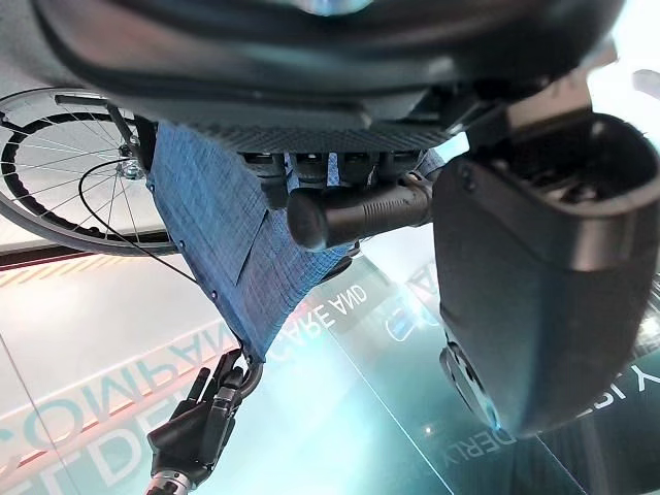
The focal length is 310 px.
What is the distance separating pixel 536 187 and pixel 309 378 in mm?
1364

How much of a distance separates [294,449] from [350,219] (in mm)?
1199

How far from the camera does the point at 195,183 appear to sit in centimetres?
48.0

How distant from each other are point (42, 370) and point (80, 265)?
1.156 feet

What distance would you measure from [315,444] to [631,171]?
1.30 meters

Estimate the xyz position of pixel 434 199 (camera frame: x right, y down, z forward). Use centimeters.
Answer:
(2.2, -1.4, 7.8)

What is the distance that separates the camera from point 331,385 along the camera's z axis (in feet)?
4.39

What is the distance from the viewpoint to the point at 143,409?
87.5 centimetres

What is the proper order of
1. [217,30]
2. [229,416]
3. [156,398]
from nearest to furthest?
1. [217,30]
2. [229,416]
3. [156,398]

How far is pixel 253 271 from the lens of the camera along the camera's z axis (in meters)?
0.43

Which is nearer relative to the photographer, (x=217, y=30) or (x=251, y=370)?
(x=217, y=30)

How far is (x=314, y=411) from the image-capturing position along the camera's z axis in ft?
4.00

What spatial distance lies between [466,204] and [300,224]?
0.07 meters

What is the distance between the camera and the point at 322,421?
1.21m

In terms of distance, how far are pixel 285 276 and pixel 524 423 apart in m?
0.33

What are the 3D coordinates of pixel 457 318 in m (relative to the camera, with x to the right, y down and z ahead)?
(0.029, 0.016, 0.080)

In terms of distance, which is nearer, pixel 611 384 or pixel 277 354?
pixel 611 384

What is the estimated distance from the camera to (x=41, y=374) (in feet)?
2.63

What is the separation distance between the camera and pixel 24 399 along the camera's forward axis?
764 millimetres

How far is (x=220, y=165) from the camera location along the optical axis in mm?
427

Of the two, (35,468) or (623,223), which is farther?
(35,468)

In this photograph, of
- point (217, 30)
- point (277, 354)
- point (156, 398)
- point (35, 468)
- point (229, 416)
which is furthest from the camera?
point (277, 354)

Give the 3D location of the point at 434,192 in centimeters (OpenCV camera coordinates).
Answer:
(2.2, -1.6, 7.7)
